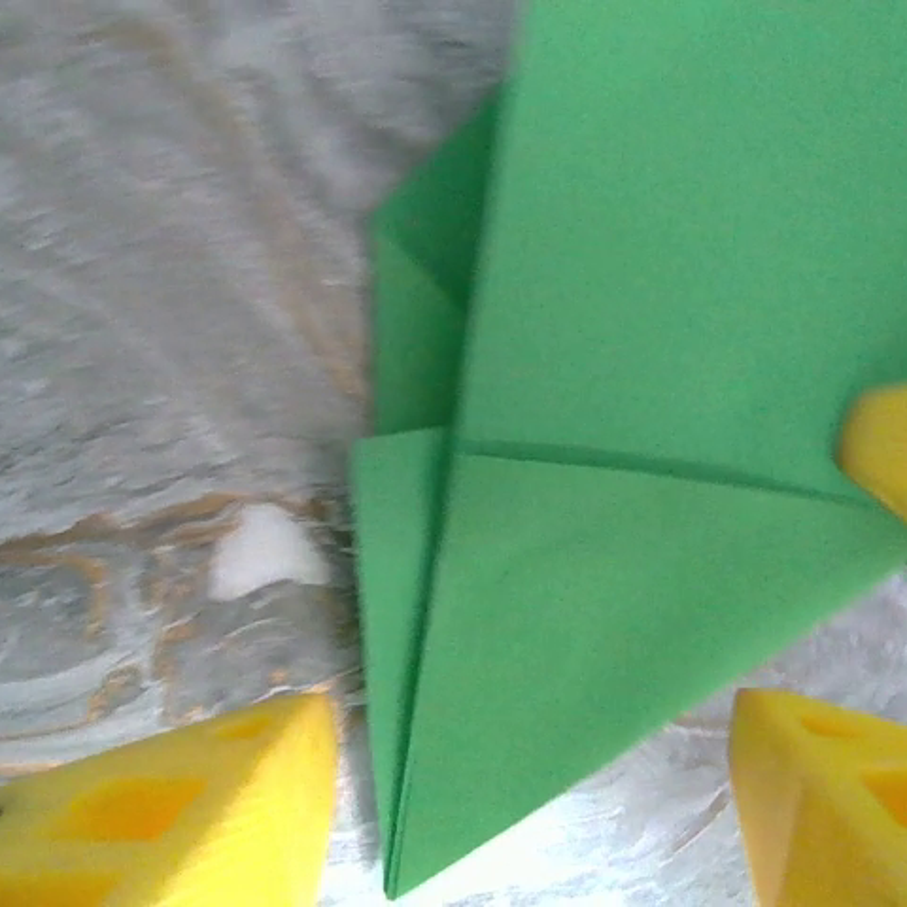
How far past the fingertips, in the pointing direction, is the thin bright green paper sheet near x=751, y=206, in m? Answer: 0.072
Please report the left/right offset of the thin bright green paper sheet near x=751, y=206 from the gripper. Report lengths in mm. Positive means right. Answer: +40
